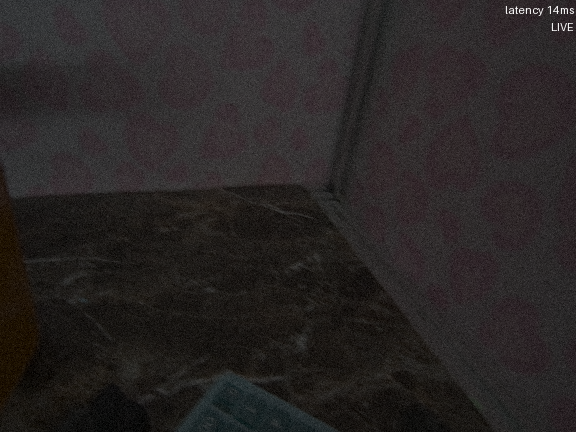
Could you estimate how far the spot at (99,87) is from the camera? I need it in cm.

40

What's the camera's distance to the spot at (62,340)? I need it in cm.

22

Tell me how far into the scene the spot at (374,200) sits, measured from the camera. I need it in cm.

49

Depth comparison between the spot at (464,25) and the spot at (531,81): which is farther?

spot at (464,25)

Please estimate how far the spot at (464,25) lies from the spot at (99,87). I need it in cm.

43

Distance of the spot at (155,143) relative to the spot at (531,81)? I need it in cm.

42

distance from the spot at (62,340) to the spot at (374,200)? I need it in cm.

42

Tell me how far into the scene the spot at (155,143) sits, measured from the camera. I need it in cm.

45

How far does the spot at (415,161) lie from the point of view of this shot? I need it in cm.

42

